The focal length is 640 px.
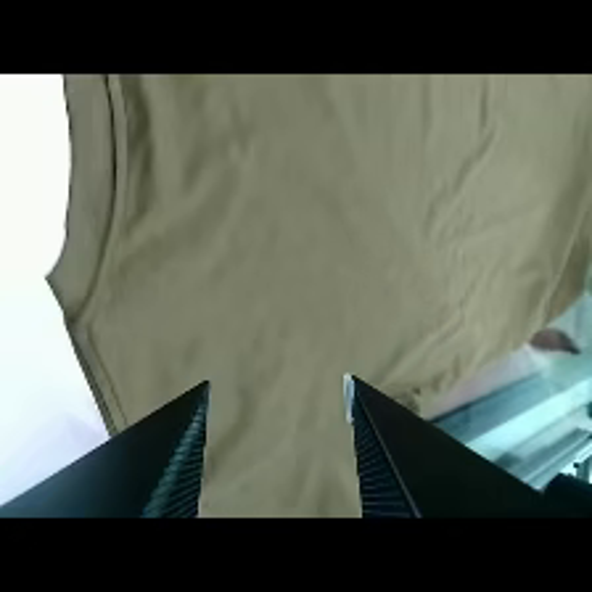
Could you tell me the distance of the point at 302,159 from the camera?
0.40 m

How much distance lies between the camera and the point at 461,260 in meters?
0.58

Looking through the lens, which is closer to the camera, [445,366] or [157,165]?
[157,165]

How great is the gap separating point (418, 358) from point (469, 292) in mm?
91

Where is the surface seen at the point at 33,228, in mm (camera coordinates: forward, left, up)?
(291, 111, 36)

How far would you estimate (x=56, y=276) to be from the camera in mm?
304

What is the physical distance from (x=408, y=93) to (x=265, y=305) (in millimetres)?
197

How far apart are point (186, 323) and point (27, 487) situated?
0.12 m

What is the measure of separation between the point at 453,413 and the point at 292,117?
15.04 inches

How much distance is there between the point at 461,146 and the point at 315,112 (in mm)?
185

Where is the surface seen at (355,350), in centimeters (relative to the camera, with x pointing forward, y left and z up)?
(48.7, -6.1, -3.4)

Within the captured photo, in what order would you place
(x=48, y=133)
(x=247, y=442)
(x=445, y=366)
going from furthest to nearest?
(x=445, y=366), (x=247, y=442), (x=48, y=133)

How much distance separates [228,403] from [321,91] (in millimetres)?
205

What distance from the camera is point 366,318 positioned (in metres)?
0.49

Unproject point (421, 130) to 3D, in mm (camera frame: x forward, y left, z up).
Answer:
(489, -112, 135)

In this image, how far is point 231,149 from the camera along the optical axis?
1.191 feet

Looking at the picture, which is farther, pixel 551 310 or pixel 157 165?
pixel 551 310

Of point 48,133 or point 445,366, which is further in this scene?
point 445,366

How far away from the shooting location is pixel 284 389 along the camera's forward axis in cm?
43.3

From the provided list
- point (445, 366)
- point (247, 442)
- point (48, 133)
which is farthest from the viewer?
point (445, 366)

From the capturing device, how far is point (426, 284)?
0.55 metres

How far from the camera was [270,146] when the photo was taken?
38.3cm

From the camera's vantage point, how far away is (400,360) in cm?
53.7
